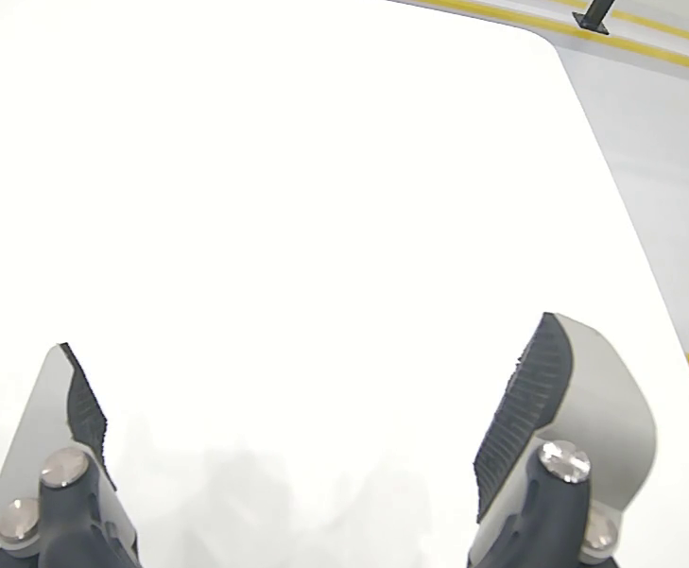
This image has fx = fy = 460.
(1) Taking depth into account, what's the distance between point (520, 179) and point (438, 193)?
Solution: 0.070 m
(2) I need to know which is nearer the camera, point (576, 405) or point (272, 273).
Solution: point (576, 405)
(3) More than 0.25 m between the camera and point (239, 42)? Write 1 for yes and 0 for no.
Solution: 1
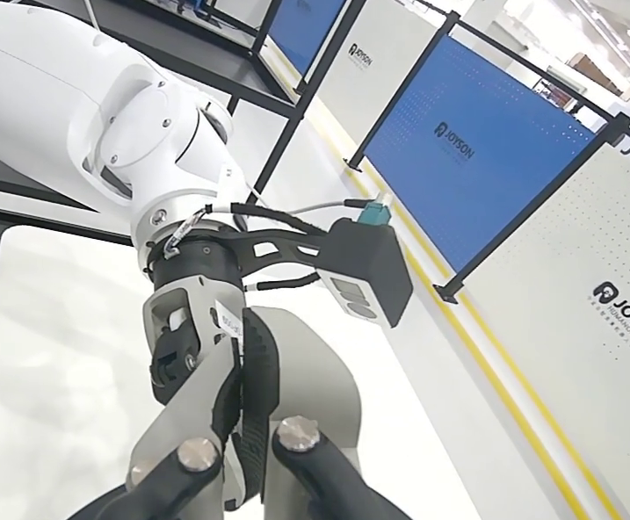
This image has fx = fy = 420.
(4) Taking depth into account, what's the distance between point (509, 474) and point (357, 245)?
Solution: 1.483 m
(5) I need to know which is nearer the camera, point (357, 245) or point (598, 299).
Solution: point (357, 245)
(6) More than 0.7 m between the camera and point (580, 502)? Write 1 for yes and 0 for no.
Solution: 1
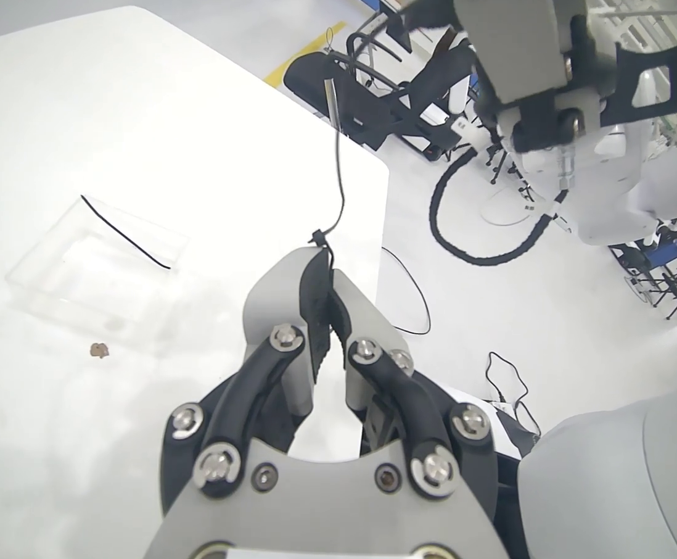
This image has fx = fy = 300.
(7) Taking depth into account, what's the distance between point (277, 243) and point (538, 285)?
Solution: 2.577 m
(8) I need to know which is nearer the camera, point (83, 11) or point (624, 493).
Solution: point (624, 493)
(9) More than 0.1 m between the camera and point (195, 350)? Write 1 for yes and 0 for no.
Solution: 1
